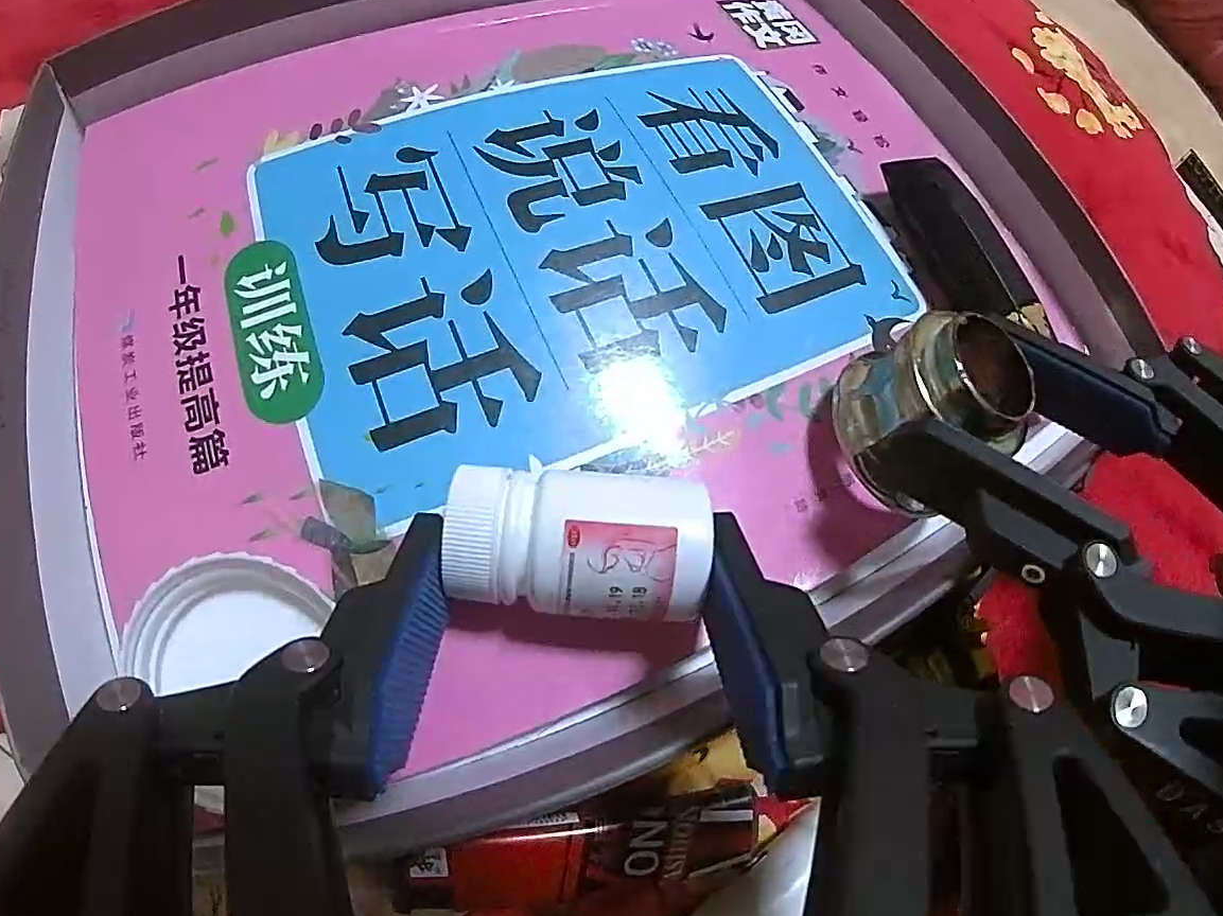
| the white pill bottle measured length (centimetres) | 5 |
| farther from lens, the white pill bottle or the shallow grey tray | shallow grey tray |
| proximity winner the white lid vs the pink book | white lid |
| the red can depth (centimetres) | 10 |
